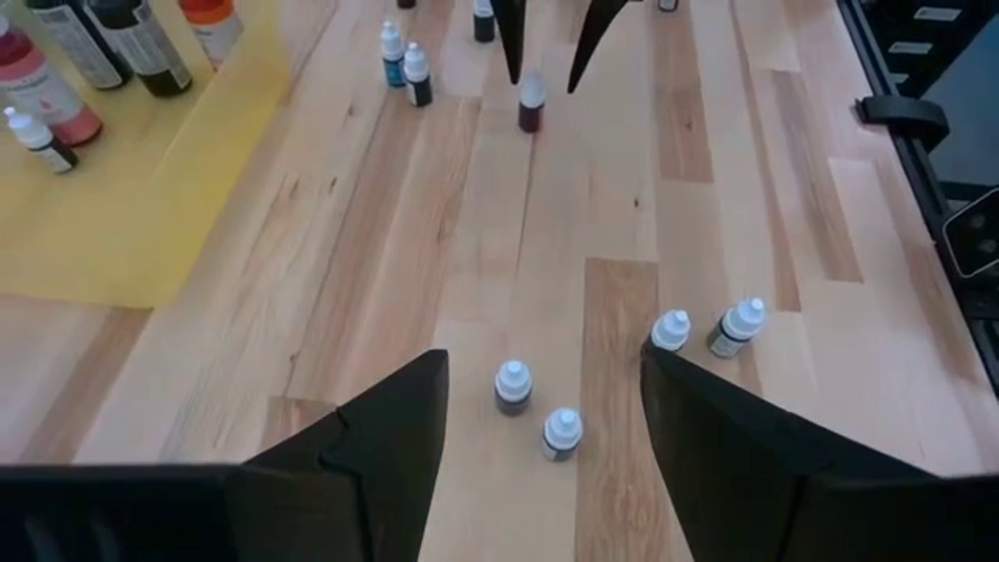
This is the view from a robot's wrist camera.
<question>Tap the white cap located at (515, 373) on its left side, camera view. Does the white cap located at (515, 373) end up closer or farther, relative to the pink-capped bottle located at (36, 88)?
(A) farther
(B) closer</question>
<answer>(A) farther</answer>
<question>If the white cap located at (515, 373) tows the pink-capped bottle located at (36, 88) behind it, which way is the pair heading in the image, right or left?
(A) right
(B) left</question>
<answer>(A) right</answer>
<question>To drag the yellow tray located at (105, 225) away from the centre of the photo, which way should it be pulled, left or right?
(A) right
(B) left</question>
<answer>(B) left</answer>
